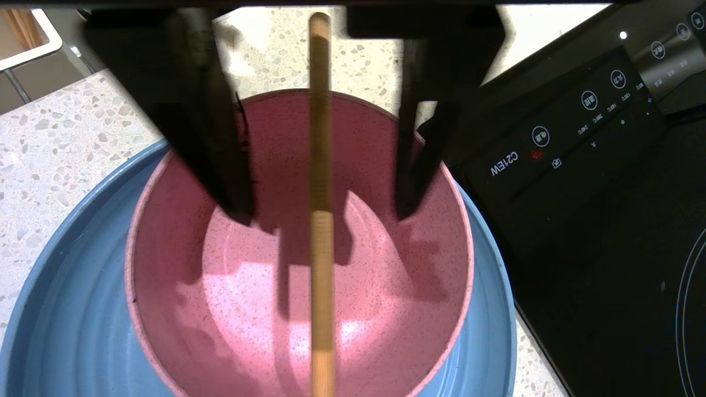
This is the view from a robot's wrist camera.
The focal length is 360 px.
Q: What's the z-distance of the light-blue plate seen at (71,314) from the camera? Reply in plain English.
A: Roughly 0.134 m.
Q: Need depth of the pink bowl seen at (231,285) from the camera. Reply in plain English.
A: I'd estimate 0.152 m.
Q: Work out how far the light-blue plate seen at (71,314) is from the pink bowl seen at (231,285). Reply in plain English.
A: Around 0.058 m, point to point.
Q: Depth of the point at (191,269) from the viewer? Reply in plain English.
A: Roughly 0.141 m from the viewpoint.
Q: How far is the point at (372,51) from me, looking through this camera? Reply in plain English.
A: About 0.194 m.
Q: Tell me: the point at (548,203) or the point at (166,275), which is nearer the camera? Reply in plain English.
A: Pretty sure it's the point at (166,275).
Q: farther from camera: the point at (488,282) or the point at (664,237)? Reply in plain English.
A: The point at (664,237) is more distant.
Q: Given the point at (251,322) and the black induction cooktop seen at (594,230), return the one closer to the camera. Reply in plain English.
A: Closer: the point at (251,322)
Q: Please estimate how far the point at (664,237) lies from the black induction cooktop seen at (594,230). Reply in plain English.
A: Just about 0.058 m.
